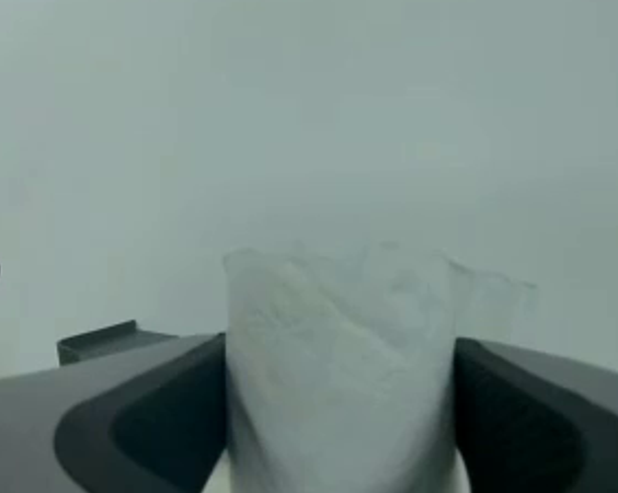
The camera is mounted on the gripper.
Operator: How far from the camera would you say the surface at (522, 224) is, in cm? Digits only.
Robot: 21.5
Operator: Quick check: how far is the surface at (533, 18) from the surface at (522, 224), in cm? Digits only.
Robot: 17.2
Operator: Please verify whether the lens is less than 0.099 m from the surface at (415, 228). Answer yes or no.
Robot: No
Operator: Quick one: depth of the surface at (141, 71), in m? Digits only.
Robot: 0.302
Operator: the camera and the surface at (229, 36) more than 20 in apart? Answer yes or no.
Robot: No
